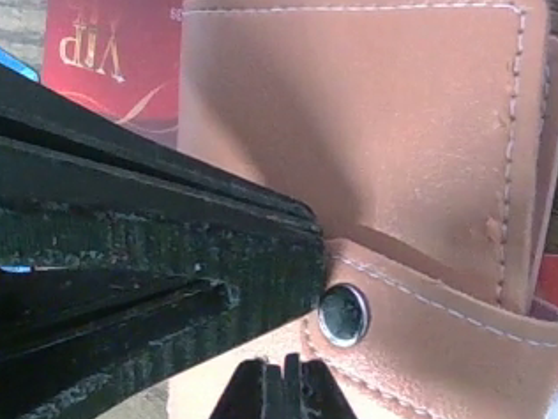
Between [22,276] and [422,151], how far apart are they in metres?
0.076

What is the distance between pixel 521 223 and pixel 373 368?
0.107 ft

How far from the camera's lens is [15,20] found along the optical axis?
0.211 meters

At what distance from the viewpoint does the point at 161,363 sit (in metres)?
0.110

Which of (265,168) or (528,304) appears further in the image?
(265,168)

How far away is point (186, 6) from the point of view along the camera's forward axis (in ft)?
0.446

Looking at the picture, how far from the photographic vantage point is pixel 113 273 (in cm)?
12.3

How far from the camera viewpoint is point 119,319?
0.114 m

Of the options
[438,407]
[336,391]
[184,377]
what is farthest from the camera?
[184,377]

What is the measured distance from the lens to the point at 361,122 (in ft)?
0.358

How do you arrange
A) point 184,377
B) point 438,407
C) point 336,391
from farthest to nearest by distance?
point 184,377, point 438,407, point 336,391

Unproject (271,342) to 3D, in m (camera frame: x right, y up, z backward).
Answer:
(-0.001, -0.024, -0.126)

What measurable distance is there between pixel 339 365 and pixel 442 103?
4.5 cm

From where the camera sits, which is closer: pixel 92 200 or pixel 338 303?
pixel 92 200

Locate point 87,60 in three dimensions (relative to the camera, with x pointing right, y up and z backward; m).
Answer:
(-0.052, 0.040, -0.184)

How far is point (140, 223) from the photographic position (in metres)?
0.093

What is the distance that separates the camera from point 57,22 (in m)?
0.191

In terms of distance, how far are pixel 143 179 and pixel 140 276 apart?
0.027 metres

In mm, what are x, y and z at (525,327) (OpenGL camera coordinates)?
(34, -16, -97)

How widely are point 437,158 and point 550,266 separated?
1.09 inches

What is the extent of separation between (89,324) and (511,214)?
69 mm

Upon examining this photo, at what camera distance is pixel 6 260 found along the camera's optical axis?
0.284ft

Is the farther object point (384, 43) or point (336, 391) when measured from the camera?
point (384, 43)
